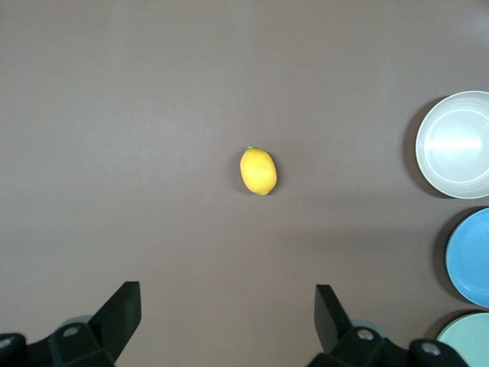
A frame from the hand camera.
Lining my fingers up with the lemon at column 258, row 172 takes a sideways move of 3.0 cm to the right.
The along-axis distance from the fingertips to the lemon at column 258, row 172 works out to 36.2 cm.
